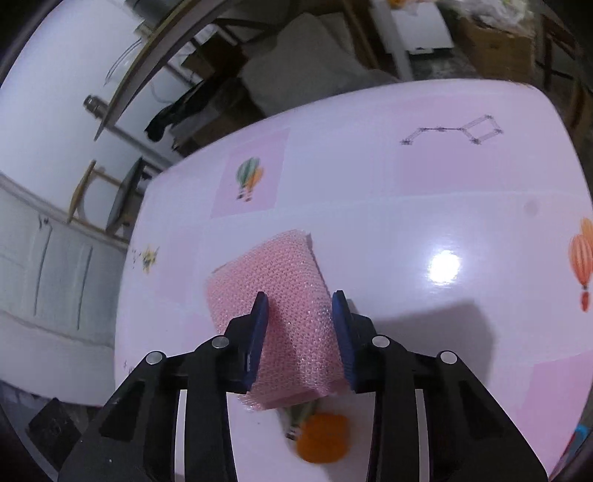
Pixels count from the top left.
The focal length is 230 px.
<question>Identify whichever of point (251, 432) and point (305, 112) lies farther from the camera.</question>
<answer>point (305, 112)</answer>
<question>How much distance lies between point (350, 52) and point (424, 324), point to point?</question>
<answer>around 1100 mm</answer>
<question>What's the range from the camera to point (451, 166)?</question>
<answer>around 120 mm</answer>
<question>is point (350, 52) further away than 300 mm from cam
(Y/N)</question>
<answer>Y</answer>
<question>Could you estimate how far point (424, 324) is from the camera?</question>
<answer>around 106 mm</answer>
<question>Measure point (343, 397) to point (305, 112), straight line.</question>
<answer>around 256 mm</answer>
